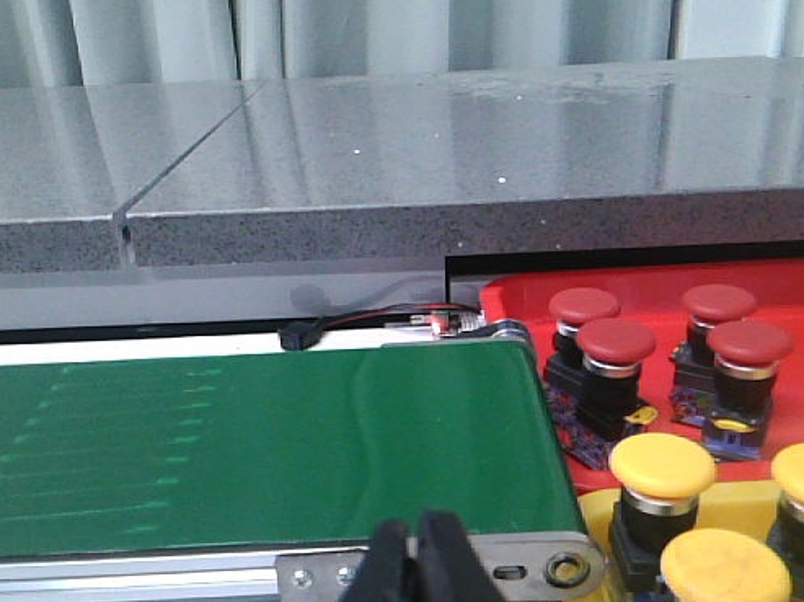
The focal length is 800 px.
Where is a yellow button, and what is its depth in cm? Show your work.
Pixel: (666, 467)
Edge pixels: (610, 466), (715, 466)
Size in pixels = 715 − 610 = 105 px
Real size ≈ 3.7 cm
Distance from the camera = focal length × real size ÷ size in pixels = 800 × 3.7 ÷ 105 = 28.2 cm
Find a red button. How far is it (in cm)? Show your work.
Pixel: (615, 341)
Edge pixels: (578, 341), (654, 341)
Size in pixels = 654 − 578 = 76 px
Real size ≈ 3.7 cm
Distance from the camera = focal length × real size ÷ size in pixels = 800 × 3.7 ÷ 76 = 38.9 cm
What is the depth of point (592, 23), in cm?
117.0
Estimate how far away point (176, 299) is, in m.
0.597
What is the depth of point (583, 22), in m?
1.170
